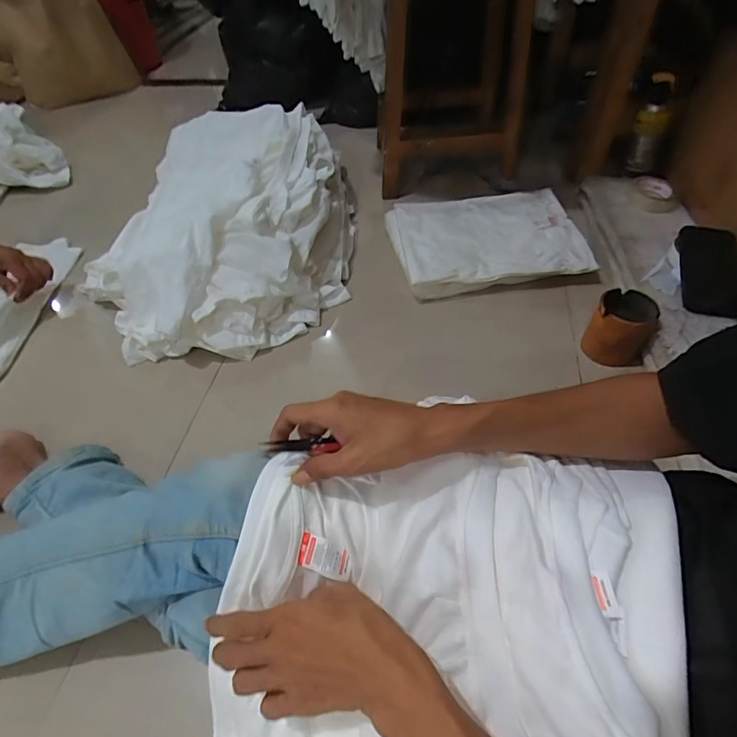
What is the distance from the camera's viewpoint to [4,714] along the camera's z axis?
1.506 feet

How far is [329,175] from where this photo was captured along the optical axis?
38.10 inches

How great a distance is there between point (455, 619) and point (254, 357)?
0.545 metres

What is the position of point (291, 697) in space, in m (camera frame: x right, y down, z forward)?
(-0.055, 0.236, 0.309)

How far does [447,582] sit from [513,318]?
1.844 ft

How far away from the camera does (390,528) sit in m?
0.374

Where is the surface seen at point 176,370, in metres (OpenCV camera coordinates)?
(-0.329, 0.003, 0.740)

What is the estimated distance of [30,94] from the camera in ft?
6.606

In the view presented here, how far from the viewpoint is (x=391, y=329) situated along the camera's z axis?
31.00 inches

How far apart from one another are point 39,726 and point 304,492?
1.296 ft

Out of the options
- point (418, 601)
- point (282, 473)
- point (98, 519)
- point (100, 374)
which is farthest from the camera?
point (100, 374)

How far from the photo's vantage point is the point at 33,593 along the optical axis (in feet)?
1.414

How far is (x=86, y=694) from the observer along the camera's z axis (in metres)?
0.460

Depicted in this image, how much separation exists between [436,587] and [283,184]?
0.725 metres

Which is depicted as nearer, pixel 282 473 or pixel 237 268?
pixel 282 473

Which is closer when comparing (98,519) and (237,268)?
(98,519)

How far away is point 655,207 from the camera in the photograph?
879 mm

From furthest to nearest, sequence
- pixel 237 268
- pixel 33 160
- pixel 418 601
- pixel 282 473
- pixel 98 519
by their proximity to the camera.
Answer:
1. pixel 33 160
2. pixel 237 268
3. pixel 98 519
4. pixel 282 473
5. pixel 418 601

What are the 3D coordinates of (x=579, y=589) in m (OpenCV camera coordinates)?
(0.148, 0.154, 0.302)

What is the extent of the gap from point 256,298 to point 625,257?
2.175 ft

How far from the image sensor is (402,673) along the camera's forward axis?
272 mm

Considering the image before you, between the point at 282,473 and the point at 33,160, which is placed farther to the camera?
the point at 33,160

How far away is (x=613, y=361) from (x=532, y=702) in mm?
563
